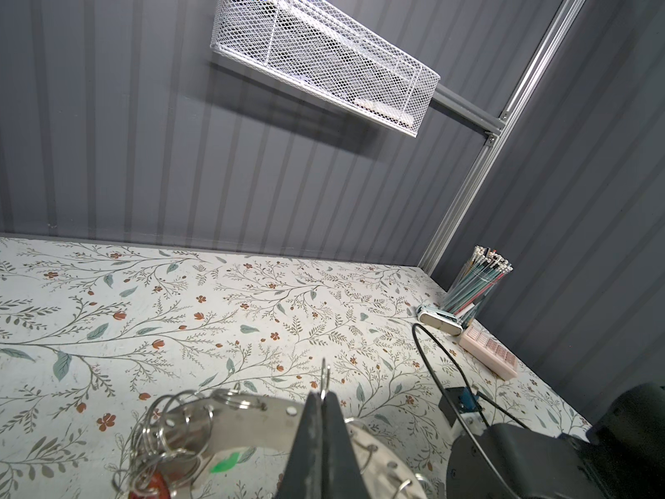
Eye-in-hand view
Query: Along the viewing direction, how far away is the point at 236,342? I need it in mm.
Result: Looks like 432 millimetres.
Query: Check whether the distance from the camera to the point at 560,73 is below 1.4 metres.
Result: yes
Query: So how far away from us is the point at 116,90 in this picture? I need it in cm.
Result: That's 43.9 centimetres.
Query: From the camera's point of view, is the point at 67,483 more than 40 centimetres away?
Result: no
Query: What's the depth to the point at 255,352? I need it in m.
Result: Close to 0.430 metres.
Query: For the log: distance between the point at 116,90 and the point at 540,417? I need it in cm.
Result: Just about 93.5 centimetres.
